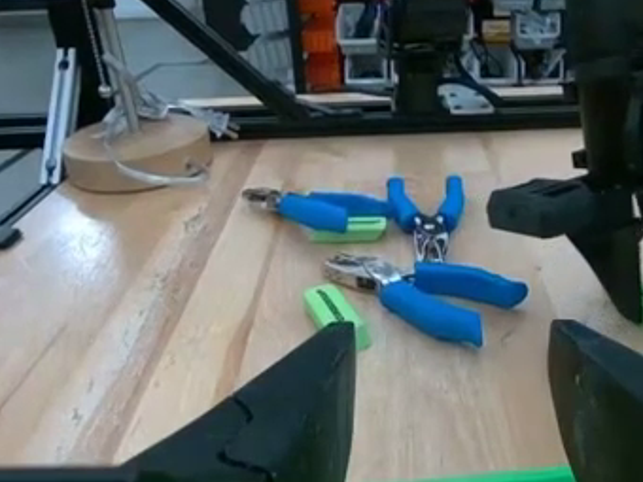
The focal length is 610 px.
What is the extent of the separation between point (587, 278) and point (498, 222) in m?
0.115

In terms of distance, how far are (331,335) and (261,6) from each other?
107.73 inches

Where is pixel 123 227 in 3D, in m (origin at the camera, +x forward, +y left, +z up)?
(0.517, 0.158, 0.011)

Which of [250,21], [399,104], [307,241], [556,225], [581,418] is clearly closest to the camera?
[581,418]

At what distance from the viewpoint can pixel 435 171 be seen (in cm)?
57.4

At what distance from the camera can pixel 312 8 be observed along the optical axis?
8.313 feet

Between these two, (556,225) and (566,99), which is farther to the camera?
(566,99)

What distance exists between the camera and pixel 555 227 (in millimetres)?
301

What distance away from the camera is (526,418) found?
289 mm

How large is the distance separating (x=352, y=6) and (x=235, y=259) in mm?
2142

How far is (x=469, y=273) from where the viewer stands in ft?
1.231

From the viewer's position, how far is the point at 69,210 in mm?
556

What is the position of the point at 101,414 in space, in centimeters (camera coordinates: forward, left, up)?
(32.4, 11.0, -8.8)

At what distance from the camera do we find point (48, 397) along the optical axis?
34.0 centimetres

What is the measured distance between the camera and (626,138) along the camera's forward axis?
29.4 centimetres

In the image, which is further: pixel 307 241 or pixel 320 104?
pixel 320 104

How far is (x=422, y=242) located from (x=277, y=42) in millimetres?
2411

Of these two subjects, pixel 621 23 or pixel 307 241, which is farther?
pixel 307 241

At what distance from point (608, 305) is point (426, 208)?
181 mm

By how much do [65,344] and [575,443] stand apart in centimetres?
34.8

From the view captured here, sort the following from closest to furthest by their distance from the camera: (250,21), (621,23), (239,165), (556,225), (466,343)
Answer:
(621,23), (556,225), (466,343), (239,165), (250,21)

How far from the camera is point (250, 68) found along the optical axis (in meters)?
0.671

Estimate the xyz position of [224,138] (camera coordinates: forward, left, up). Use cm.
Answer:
(69.5, 10.5, 11.3)
